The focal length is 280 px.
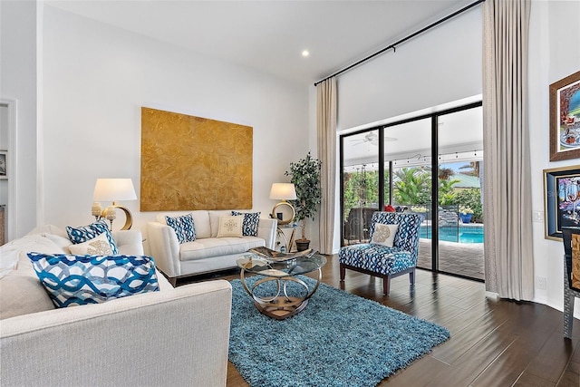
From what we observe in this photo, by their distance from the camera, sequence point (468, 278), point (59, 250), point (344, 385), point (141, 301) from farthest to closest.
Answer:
point (468, 278) → point (59, 250) → point (344, 385) → point (141, 301)

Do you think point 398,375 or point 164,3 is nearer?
point 398,375

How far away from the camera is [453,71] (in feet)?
11.9

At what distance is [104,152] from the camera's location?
150 inches

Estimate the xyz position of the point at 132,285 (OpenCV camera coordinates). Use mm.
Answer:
(-689, 401, 1237)

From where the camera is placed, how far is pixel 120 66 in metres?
3.92

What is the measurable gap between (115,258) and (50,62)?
11.8 feet

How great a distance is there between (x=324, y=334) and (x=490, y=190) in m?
2.47

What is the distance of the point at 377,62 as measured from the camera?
4.54m

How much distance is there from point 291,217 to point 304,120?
2022 millimetres

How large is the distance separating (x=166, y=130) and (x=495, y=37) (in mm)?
4332

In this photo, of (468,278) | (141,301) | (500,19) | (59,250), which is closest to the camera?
(141,301)

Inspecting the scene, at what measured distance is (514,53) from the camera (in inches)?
116

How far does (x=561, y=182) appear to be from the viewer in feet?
8.79

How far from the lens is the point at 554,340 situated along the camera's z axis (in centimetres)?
214

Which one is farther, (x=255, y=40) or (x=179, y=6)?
(x=255, y=40)

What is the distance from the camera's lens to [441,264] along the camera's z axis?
13.4 feet

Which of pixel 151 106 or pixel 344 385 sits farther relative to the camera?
pixel 151 106

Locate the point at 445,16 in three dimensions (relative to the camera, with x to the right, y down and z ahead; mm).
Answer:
(1969, -2239, 3576)

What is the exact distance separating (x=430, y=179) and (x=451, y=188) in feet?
1.08

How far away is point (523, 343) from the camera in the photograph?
2.10 m

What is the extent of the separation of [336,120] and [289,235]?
2.32m

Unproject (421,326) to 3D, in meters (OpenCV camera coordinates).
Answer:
(1.08, 1.09, 2.31)
